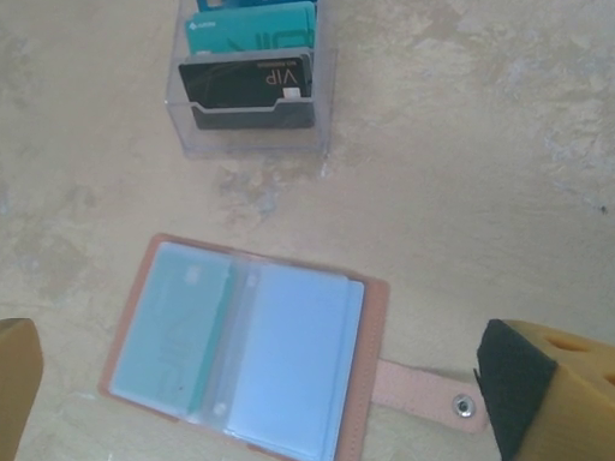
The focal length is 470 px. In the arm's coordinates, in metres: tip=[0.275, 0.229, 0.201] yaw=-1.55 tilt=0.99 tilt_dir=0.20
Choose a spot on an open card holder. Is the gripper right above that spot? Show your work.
Open card holder: pixel (374, 342)
Going straight down, the gripper lands at: (355, 394)
Error right in the image ≈ 0.013 m
Error up in the image ≈ 0.026 m
Image right, in the arm's axes = (cos(yaw), sin(yaw)) = (cos(-1.55), sin(-1.55)) = (0.021, -1.000)
Image up, in the arm's axes = (-sin(yaw), cos(yaw)) = (1.000, 0.021)
Move = error right * image right + error up * image up = 0.013 * (0.021, -1.000) + 0.026 * (1.000, 0.021) = (0.026, -0.012) m
Goal = tip + move = (0.275, 0.229) + (0.026, -0.012) = (0.301, 0.217) m
Distance to move = sqrt(0.026^2 + (-0.012)^2) = 0.029 m
Lined up (within 0.02 m)? 0.029 >= 0.02, so no
